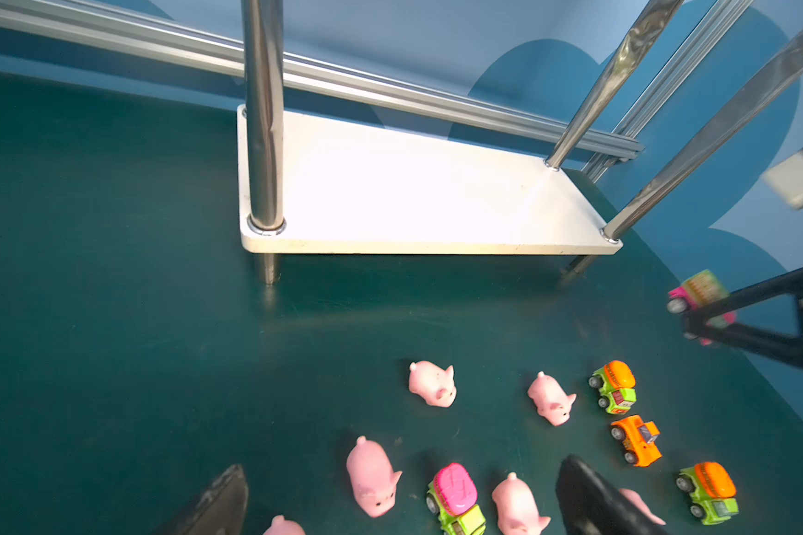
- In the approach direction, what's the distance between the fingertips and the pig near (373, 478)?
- around 8.0 cm
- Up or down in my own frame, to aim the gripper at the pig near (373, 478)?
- down
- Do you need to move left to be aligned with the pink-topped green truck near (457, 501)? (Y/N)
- N
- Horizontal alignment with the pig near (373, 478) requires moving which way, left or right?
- left
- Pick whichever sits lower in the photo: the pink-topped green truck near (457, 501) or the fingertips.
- the pink-topped green truck near (457, 501)
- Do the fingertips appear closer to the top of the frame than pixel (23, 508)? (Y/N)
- Y
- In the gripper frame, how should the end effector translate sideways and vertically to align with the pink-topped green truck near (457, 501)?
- 4.3 cm right and 13.1 cm down
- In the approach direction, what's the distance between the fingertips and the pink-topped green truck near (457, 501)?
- around 7.4 cm
